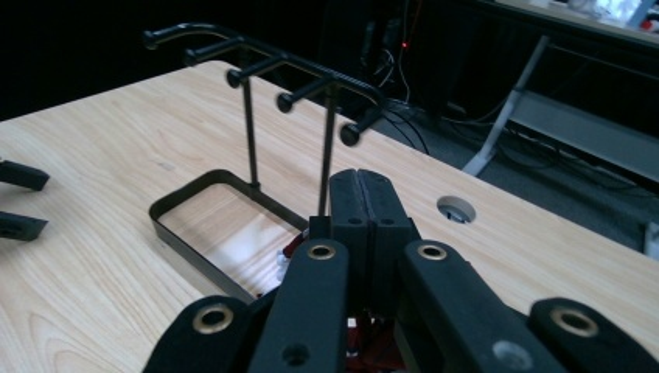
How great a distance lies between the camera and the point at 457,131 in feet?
6.22

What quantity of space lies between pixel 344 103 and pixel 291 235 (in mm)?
1474

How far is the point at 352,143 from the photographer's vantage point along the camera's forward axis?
0.590 ft

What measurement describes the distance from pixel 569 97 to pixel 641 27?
37.5 centimetres

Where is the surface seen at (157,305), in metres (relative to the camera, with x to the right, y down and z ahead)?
(-0.147, 0.102, 0.288)

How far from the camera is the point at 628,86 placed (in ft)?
4.34

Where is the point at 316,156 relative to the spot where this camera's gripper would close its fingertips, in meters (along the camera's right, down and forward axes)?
(-0.026, -0.049, 0.364)

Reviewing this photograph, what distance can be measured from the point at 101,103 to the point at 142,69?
65.0cm

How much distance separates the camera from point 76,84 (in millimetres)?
908

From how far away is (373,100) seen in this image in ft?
0.70

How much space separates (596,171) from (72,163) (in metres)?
2.19

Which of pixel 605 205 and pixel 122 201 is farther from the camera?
pixel 605 205

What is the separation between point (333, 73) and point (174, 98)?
1.373ft

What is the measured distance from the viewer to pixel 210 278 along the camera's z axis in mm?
309

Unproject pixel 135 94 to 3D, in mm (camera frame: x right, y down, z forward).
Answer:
(-315, -151, 548)

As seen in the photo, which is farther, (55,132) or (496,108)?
(496,108)

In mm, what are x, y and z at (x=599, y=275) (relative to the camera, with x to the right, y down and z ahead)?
(299, 99, 370)

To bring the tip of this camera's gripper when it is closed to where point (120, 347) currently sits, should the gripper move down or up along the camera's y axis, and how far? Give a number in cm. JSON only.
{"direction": "down", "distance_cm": 11.8}

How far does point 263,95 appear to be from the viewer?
592mm

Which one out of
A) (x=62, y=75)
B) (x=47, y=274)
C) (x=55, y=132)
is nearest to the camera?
(x=47, y=274)

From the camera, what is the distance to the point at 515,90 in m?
1.44

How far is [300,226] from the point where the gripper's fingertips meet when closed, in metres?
0.24

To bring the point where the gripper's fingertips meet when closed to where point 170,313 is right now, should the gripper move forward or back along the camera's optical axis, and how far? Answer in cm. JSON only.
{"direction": "forward", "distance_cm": 17.2}

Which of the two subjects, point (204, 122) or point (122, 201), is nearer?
point (122, 201)

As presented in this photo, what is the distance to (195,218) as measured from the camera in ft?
1.16

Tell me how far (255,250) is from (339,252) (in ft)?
0.90

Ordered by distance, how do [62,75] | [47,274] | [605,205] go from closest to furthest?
[47,274] → [62,75] → [605,205]
